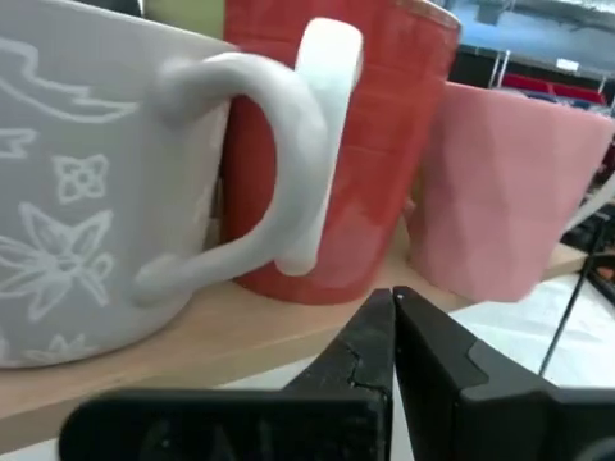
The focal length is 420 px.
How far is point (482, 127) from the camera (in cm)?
18.5
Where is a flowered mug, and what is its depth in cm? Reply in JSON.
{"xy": [85, 91], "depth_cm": 8.3}
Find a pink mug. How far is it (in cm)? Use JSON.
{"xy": [518, 147], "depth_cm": 18.0}
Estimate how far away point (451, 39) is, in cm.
15.0
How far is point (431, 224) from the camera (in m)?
0.216
